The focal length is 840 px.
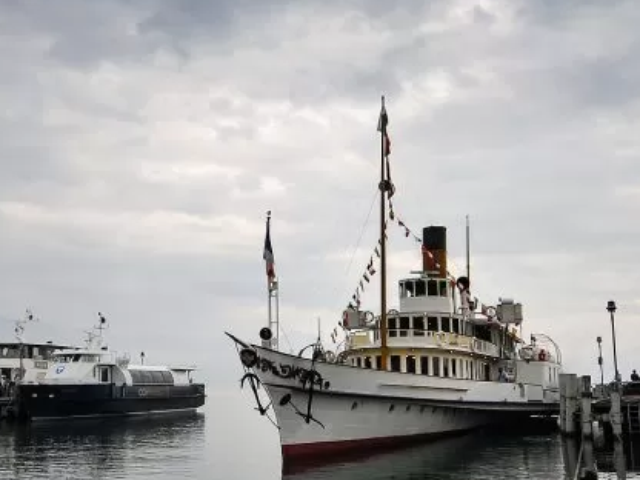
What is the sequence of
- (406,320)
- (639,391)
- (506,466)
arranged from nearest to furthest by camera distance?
(506,466) < (406,320) < (639,391)

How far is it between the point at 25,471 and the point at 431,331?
24.2 m

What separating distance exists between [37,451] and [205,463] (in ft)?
33.1

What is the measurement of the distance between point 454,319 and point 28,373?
40.7 metres

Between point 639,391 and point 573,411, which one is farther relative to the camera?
point 639,391

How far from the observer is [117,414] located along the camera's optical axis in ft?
254

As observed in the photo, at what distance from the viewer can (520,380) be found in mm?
60587

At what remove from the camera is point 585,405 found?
41612mm

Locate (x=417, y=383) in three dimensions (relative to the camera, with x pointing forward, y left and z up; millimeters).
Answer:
(43314, -4884, -7461)

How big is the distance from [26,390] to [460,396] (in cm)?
3796

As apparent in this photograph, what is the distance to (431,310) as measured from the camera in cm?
4959

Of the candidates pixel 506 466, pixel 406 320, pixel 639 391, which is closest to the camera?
pixel 506 466

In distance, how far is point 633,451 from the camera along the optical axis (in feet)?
157

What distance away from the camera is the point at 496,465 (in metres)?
37.1

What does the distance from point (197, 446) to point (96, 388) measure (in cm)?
2407

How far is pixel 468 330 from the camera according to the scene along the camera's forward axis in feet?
170

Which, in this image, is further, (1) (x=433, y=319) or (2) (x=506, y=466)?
(1) (x=433, y=319)

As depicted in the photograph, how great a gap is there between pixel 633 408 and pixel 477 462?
18235 millimetres

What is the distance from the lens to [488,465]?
36946 mm

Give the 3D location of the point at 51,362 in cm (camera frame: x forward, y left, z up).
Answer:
(7565, 2513, -1152)

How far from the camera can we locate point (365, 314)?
2009 inches

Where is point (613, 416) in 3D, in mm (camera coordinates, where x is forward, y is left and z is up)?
(45980, -15405, -9493)
